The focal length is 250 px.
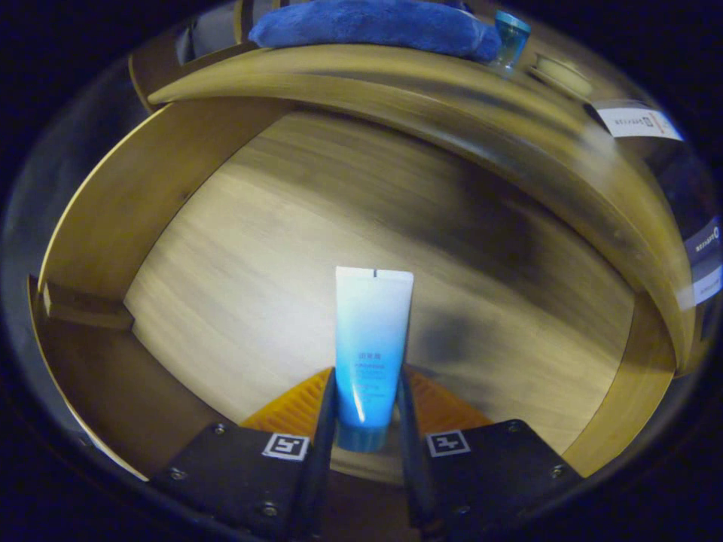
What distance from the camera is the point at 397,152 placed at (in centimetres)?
19.4

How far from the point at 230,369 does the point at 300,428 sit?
0.307 ft

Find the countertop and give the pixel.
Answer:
(362, 71)

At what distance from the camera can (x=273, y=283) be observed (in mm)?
158

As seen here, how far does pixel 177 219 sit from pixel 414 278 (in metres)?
0.21

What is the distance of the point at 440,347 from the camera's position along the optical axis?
0.485ft

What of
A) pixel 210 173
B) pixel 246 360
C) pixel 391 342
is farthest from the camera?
pixel 210 173

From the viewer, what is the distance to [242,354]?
0.466 ft

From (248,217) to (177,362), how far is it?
14.3 cm

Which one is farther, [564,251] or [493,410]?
[564,251]

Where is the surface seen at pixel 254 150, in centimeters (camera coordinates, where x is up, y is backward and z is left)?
(13.6, -19.7, 10.4)

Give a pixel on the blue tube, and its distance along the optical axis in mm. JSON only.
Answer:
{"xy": [371, 354], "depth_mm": 114}

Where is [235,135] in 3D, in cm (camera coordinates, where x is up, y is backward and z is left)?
(14.8, -17.5, 11.9)

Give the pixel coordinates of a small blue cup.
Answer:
[509, 38]

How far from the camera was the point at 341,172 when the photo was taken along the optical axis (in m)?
0.19

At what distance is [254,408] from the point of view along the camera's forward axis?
0.426ft

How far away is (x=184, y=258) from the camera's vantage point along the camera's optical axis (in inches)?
6.41

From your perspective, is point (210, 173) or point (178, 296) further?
point (210, 173)

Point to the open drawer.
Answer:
[106, 219]

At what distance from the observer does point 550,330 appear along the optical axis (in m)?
0.15

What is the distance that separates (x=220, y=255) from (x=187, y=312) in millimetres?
56

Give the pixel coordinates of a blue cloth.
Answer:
(370,22)
